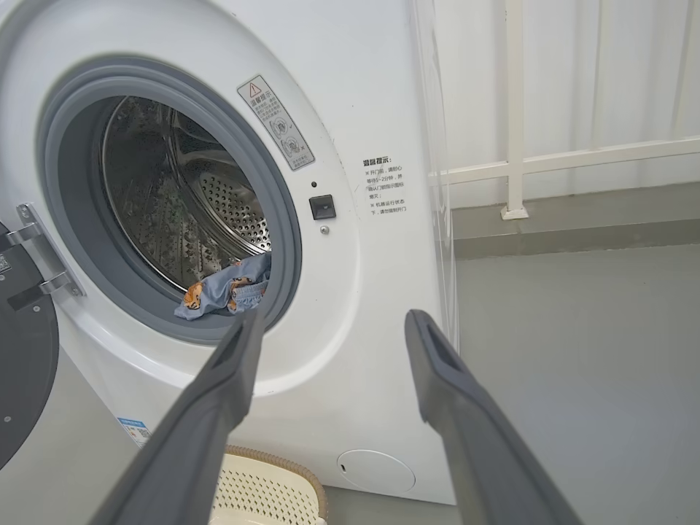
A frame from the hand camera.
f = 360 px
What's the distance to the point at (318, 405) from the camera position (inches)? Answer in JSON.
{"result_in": 16.4}

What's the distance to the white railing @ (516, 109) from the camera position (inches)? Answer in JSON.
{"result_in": 35.6}

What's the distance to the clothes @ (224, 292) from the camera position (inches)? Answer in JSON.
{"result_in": 18.2}

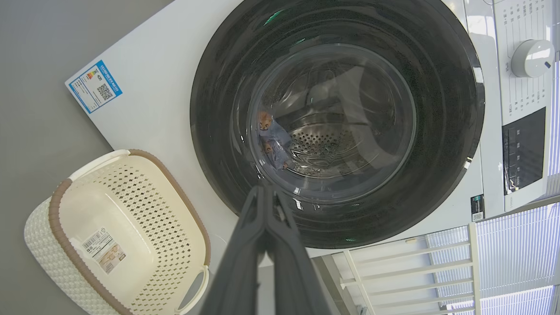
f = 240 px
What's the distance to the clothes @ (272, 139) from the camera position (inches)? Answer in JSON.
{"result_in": 19.7}

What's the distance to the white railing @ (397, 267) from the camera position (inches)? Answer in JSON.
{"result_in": 53.7}

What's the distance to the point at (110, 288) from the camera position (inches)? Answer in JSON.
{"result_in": 16.2}

